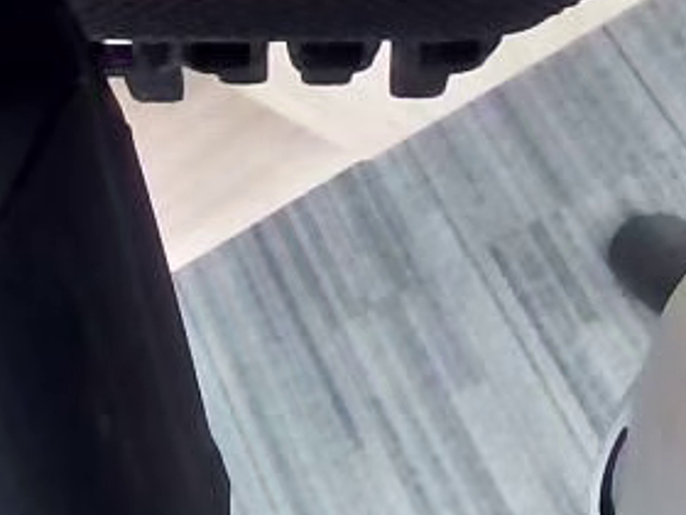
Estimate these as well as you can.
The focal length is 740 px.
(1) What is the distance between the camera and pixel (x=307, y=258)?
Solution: Roughly 27.3 inches
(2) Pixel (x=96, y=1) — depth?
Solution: Roughly 2.4 inches
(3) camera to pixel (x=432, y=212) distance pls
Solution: Roughly 25.9 inches
